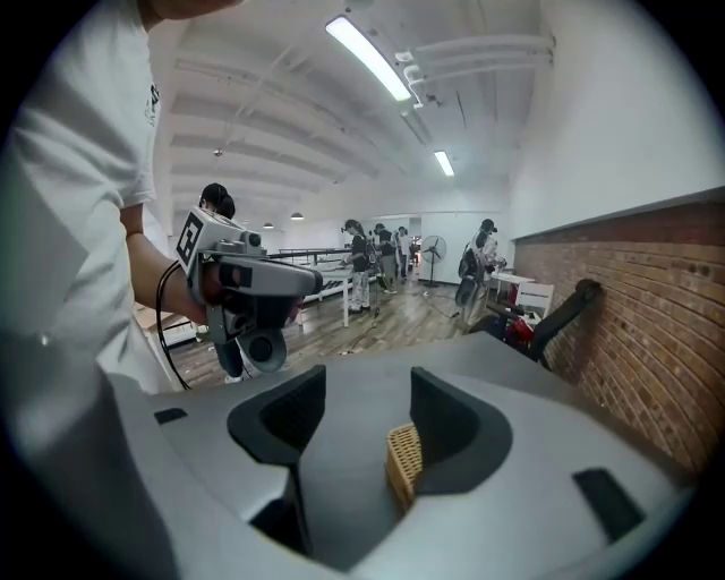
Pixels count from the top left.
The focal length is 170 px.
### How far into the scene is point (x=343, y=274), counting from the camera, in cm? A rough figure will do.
About 234 cm.

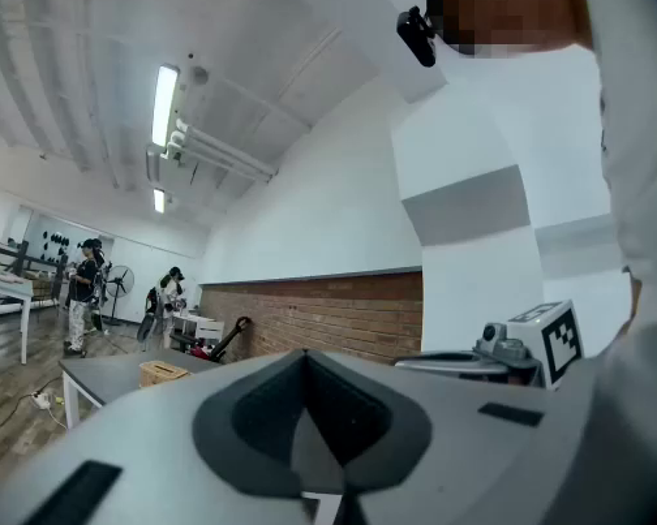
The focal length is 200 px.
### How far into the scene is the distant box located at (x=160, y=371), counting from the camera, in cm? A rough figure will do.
About 56 cm.

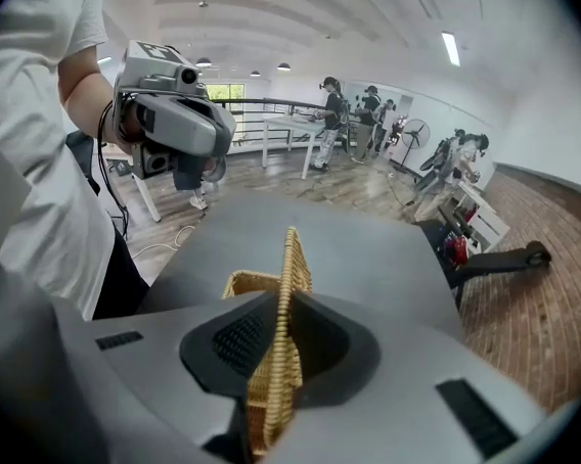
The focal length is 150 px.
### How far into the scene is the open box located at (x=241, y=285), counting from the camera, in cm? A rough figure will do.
About 25 cm.

